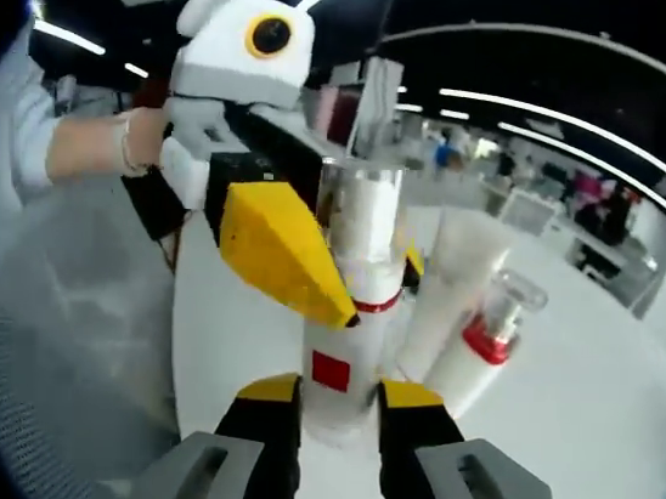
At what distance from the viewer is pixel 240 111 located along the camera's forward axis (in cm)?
12.2

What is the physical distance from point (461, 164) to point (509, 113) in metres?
1.26

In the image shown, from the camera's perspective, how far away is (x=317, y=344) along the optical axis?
0.281ft

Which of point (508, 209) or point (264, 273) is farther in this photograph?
point (508, 209)

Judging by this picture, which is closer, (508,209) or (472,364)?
(472,364)

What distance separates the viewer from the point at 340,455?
166 mm

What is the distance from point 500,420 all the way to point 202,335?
0.35 m

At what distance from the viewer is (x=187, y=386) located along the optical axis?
198 mm

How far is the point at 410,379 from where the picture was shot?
213 millimetres

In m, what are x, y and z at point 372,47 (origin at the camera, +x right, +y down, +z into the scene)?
(0.089, -0.483, 0.473)

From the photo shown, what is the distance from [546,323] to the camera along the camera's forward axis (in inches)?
14.02

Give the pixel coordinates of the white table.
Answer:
(594, 406)

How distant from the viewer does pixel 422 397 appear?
3.30 inches

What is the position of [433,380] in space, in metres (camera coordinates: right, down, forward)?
(0.079, 0.104, 0.176)

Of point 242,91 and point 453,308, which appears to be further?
point 453,308

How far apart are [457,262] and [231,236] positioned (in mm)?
152

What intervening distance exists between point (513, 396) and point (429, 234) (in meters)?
0.48

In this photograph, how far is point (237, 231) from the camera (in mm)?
73
